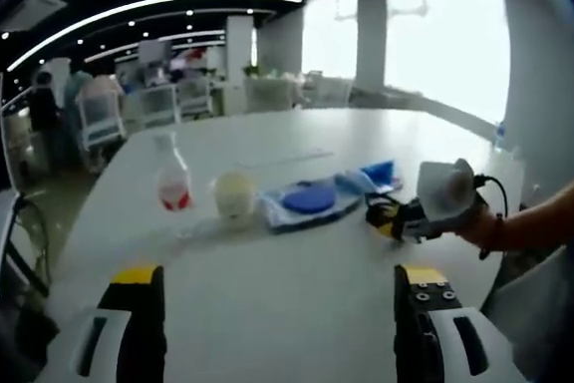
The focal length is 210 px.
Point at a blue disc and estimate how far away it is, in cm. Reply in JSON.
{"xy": [314, 198], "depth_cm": 40.4}
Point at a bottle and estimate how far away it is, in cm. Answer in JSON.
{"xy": [174, 197], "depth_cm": 27.7}
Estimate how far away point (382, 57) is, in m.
2.294
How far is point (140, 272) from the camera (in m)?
0.079
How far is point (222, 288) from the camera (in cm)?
24.5
